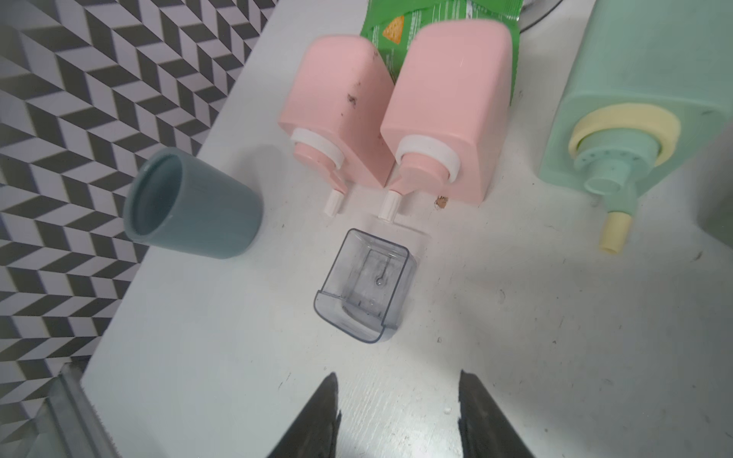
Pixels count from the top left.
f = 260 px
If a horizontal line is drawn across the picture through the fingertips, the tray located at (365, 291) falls above it.
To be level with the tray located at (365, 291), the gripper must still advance 9.5 centimetres.
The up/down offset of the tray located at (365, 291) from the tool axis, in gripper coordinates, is 3.6 centimetres down.
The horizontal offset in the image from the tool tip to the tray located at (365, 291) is 1.4 centimetres left.
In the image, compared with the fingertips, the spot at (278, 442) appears lower.
